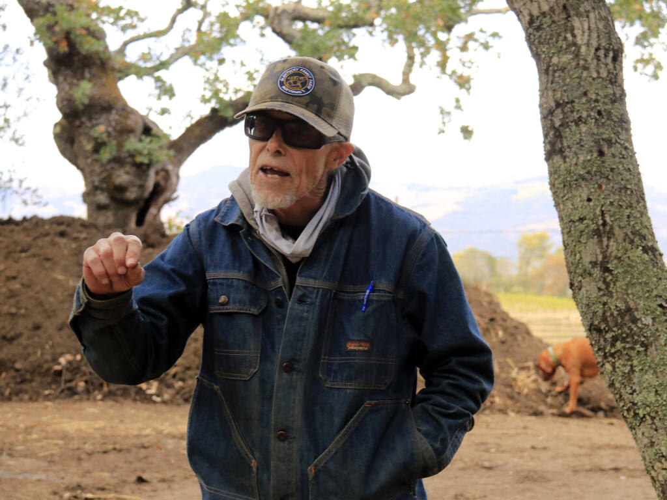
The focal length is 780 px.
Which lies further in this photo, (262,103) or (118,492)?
(118,492)

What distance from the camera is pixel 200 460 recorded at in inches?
98.8

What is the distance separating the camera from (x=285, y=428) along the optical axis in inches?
93.7

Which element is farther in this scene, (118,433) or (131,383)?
(118,433)

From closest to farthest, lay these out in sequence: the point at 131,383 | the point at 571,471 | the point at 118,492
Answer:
the point at 131,383 → the point at 118,492 → the point at 571,471

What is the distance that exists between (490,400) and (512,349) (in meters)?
1.40

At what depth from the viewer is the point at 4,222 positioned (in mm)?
12484

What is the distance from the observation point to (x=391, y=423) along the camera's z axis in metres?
2.46

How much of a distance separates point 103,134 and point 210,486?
33.8 feet

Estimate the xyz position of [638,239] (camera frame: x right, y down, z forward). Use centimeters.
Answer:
(129, -5, 332)

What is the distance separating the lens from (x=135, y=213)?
509 inches

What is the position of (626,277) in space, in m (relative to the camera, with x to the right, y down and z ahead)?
(1.22, 0.11, 3.27)

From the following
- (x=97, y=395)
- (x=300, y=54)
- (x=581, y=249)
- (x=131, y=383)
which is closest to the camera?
(x=131, y=383)

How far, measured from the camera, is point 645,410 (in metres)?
3.18

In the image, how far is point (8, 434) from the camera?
24.2ft

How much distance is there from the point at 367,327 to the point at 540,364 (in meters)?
7.77

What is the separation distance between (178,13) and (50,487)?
370 inches

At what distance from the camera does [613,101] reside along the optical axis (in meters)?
3.47

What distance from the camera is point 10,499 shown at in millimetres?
5320

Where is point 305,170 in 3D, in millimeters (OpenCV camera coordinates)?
(-93, -265, 2617)

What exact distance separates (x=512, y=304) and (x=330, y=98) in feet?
38.3

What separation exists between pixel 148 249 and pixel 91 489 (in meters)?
6.39

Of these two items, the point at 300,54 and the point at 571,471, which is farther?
the point at 300,54
